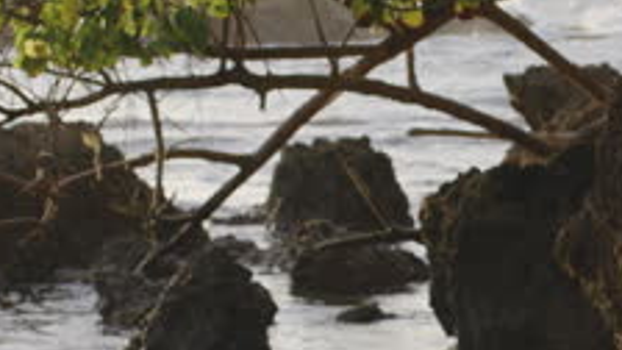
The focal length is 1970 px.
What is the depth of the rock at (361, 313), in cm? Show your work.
Opposite edges: (337, 321), (392, 313)
Physical size ≈ 39.7 cm
Size in pixels = √((392 − 337)² + (321 − 313)²) = 56 px
Distance from the camera = focal length × physical size ÷ size in pixels = 1970 × 39.7 ÷ 56 = 1396.6 cm
